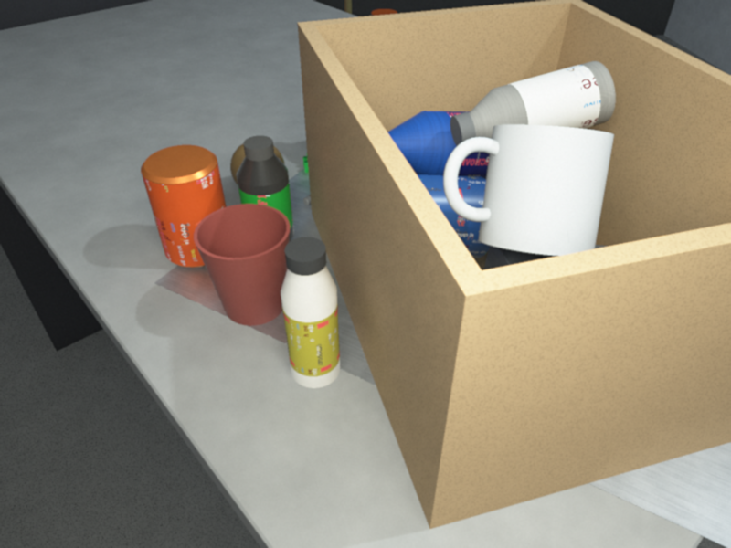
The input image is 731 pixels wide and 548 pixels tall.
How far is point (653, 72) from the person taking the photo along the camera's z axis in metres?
0.503

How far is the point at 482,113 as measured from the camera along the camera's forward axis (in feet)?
1.678

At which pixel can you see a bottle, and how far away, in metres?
[543, 102], 0.503 metres

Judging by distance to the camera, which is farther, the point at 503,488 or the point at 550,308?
the point at 503,488

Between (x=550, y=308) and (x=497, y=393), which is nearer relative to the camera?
(x=550, y=308)

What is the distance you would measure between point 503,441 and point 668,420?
0.435ft

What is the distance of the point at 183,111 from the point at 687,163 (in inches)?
28.32

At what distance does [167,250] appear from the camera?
23.74 inches

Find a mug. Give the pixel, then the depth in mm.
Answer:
[536,187], 391 mm

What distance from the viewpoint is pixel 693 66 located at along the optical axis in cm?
46.1

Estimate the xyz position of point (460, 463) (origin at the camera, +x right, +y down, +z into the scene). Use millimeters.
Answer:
(58, 116, 349)

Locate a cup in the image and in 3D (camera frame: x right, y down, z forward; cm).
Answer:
(246,277), at (-10.3, 0.3, 49.4)

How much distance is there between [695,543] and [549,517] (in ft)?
0.318

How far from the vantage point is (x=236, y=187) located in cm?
73.4

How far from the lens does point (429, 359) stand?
1.063 ft

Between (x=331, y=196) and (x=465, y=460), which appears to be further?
(x=331, y=196)

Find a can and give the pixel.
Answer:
[182,197]

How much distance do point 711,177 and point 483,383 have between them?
0.997 ft

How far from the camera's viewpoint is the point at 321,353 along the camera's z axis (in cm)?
46.3

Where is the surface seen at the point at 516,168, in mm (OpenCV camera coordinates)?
(105, -73, 397)

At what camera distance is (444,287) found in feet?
0.915
